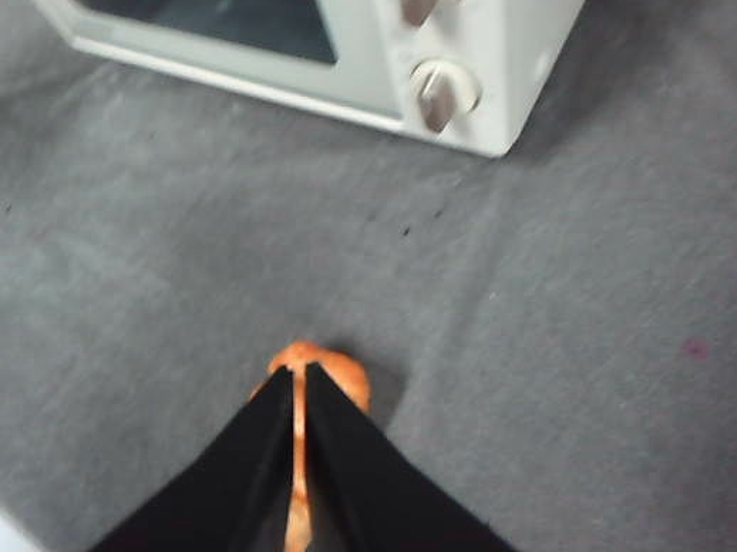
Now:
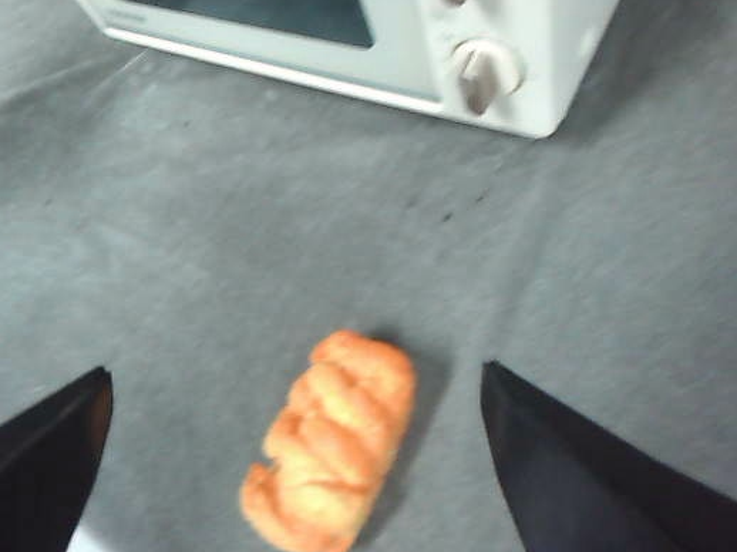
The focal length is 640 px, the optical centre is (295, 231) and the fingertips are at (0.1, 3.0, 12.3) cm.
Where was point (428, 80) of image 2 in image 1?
[389, 98]
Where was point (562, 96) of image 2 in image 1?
[516, 116]
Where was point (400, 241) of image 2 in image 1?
[360, 253]
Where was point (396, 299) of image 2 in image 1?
[354, 310]
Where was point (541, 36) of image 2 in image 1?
[496, 59]
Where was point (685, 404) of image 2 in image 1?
[627, 416]
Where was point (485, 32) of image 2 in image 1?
[443, 53]
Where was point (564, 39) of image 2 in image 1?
[518, 62]
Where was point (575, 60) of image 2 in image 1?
[529, 83]
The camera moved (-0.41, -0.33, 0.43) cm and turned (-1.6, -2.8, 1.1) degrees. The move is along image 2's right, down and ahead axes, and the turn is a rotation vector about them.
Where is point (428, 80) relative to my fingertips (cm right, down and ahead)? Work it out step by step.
Match in image 1: (389, 98)
Lens distortion: small
With the camera's turn undone = (389, 98) rotated by (1.6, 2.8, -1.1) degrees = (419, 76)
Disparity in x = 419 − 428 = -9 px, too small to triangulate
Depth by eye ≈ 35.6 cm
Right of the camera = (x − centre x) × depth / focal length = (428 − 295) × 35.6 / 640 = 7.4 cm
Down from the camera = (y − centre y) × depth / focal length = (80 − 231) × 35.6 / 640 = -8.4 cm
From the fingertips = (right, down, depth) − fingertips = (7.4, -8.4, 35.6) − (0.1, 3.0, 12.3) = (7.3, -11.4, 23.3) cm
If I closed now, would that point be between the fingertips? no
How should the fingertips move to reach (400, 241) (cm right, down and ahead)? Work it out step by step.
Match in image 1: (360, 253)
Lens distortion: small
With the camera's turn undone = (360, 253) rotated by (1.6, 2.8, -1.1) degrees = (392, 234)
Disparity in x = 392 − 400 = -8 px, too small to triangulate
Depth by eye ≈ 37.6 cm
Right of the camera = (x − centre x) × depth / focal length = (400 − 295) × 37.6 / 640 = 6.2 cm
Down from the camera = (y − centre y) × depth / focal length = (241 − 231) × 37.6 / 640 = 0.6 cm
From the fingertips = (right, down, depth) − fingertips = (6.2, 0.6, 37.6) − (0.1, 3.0, 12.3) = (6.1, -2.4, 25.3) cm
If I closed now, would that point be between the fingertips? no
